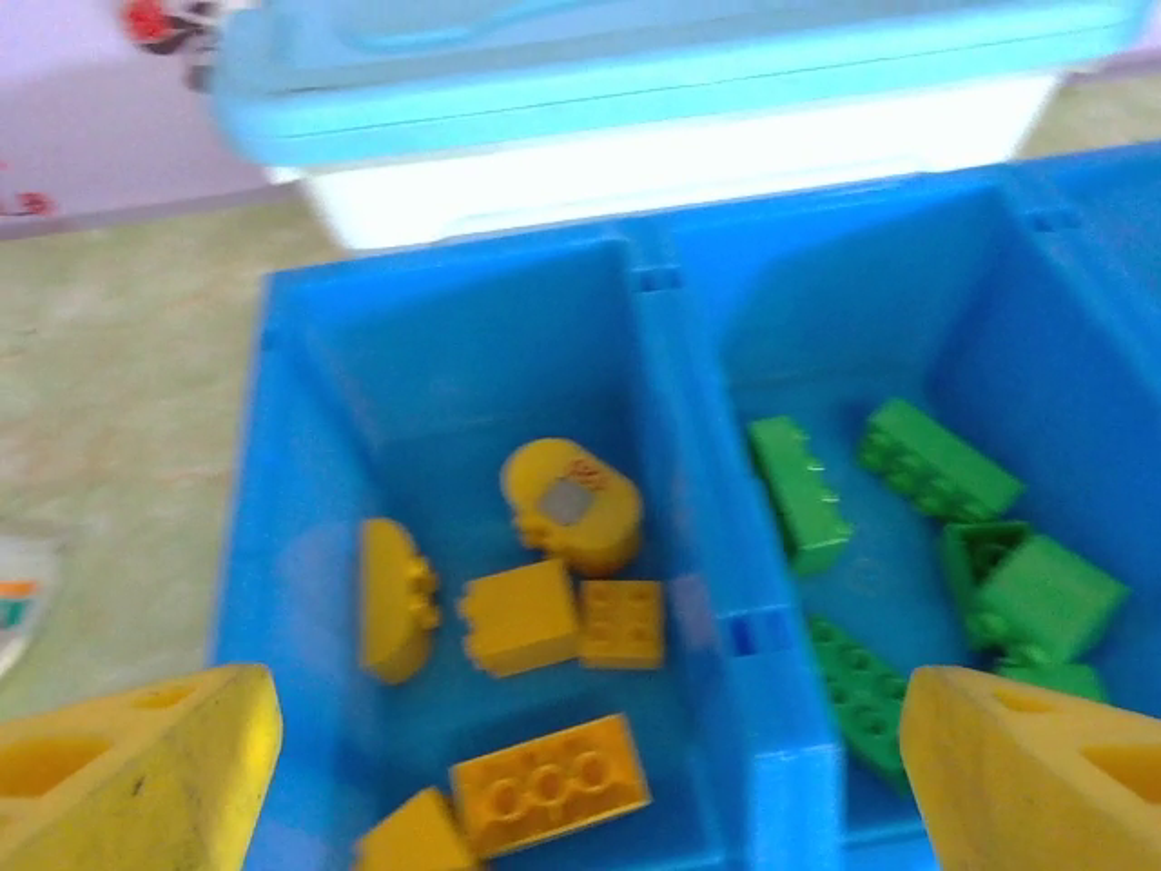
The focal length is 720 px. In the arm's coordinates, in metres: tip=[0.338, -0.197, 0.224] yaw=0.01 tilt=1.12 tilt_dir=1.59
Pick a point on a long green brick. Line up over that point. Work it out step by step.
Long green brick: pixel (929, 463)
Going straight down, the gripper lands at: (608, 823)
Error right in the image ≈ 0.138 m
Error up in the image ≈ 0.135 m
Image right, in the arm's axes = (cos(yaw), sin(yaw)) = (cos(0.01), sin(0.01)) = (1.000, 0.010)
Image up, in the arm's axes = (-sin(yaw), cos(yaw)) = (-0.010, 1.000)
Move = error right × image right + error up × image up = 0.138 × (1.000, 0.010) + 0.135 × (-0.010, 1.000) = (0.137, 0.136) m
New position = tip + move = (0.338, -0.197) + (0.137, 0.136) = (0.475, -0.061) m
Length of the move = √(0.137² + 0.136²) = 0.193 m
Already lined up (within 0.02 m)? 0.193 ≥ 0.02, so no
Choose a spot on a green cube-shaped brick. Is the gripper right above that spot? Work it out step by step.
Green cube-shaped brick: pixel (1045, 606)
Going straight down, the gripper lands at: (608, 823)
Error right in the image ≈ 0.157 m
Error up in the image ≈ 0.065 m
Image right, in the arm's axes = (cos(yaw), sin(yaw)) = (cos(0.01), sin(0.01)) = (1.000, 0.010)
Image up, in the arm's axes = (-sin(yaw), cos(yaw)) = (-0.010, 1.000)
Move = error right × image right + error up × image up = 0.157 × (1.000, 0.010) + 0.065 × (-0.010, 1.000) = (0.156, 0.067) m
New position = tip + move = (0.338, -0.197) + (0.156, 0.067) = (0.494, -0.130) m
Length of the move = √(0.156² + 0.067²) = 0.170 m
Lined up (within 0.02 m)? 0.170 ≥ 0.02, so no
